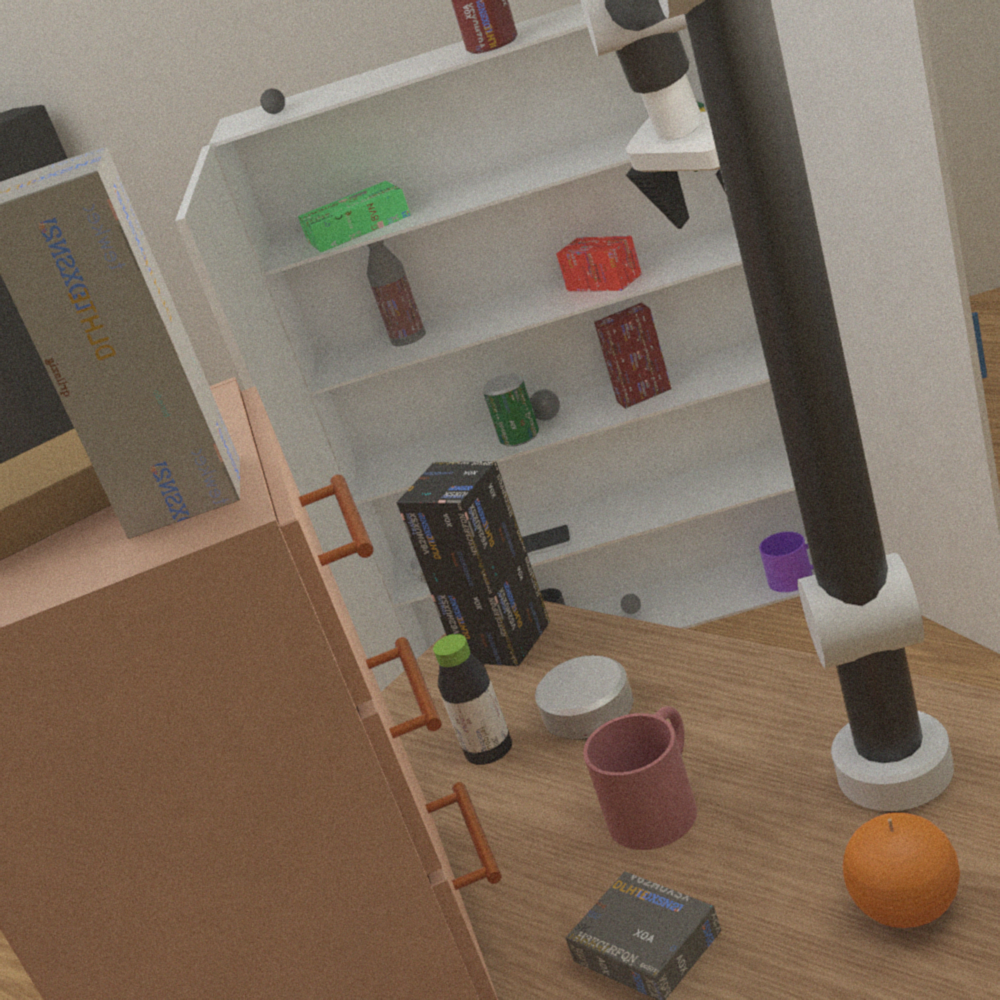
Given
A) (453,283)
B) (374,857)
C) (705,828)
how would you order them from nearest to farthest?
(374,857) → (705,828) → (453,283)

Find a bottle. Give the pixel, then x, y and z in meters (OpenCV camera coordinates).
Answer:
(471, 702), at (-0.025, 0.177, 1.304)

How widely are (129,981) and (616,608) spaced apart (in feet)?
6.51

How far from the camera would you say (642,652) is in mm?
1414

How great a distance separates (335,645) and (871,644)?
40.3cm

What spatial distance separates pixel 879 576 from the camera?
1.06 meters

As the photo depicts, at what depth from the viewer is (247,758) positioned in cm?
91.6

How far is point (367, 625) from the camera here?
2371 mm

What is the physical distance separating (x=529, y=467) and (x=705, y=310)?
0.44m

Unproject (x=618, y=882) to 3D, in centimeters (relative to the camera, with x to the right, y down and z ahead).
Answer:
(8.9, 28.8, 111.9)

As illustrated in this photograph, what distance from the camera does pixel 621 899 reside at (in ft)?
3.62

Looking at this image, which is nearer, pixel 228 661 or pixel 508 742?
pixel 228 661

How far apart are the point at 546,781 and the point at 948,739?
343 millimetres

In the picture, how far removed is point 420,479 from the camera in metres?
1.43

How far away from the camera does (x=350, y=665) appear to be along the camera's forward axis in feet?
3.01

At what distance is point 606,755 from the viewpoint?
3.975 feet

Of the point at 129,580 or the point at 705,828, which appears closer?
the point at 129,580

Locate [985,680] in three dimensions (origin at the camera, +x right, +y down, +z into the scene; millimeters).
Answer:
(782, 291, 2396)
